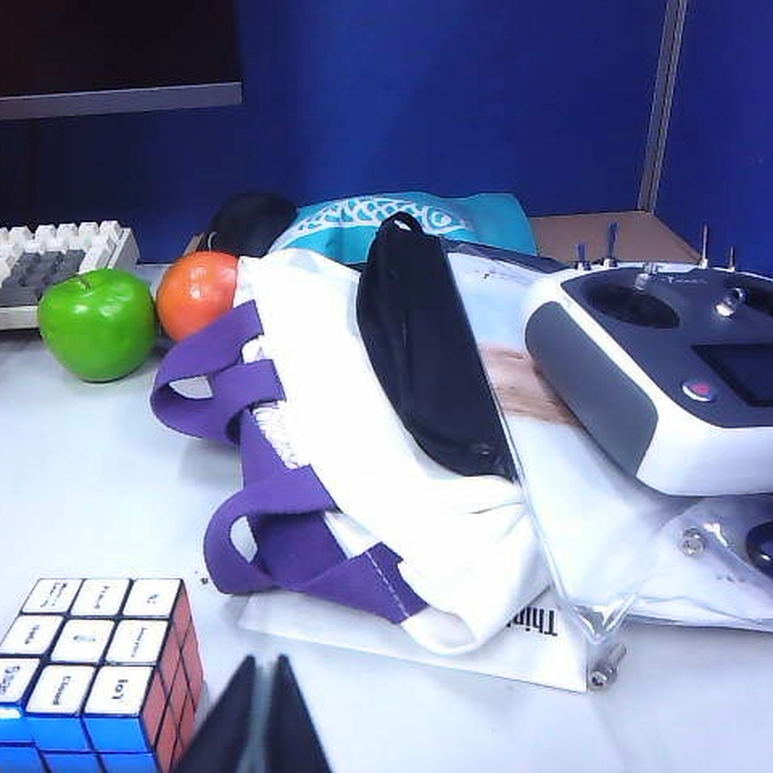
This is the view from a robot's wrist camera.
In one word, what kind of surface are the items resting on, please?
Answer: Desk
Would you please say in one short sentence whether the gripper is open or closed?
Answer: The gripper looks slightly open, with a narrow gap between its fingertips.
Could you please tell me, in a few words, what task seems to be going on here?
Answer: Possibly picking up objects from a cluttered desk
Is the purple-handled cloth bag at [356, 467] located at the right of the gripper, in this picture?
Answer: Yes
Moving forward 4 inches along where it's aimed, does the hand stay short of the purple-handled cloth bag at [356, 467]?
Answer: Yes
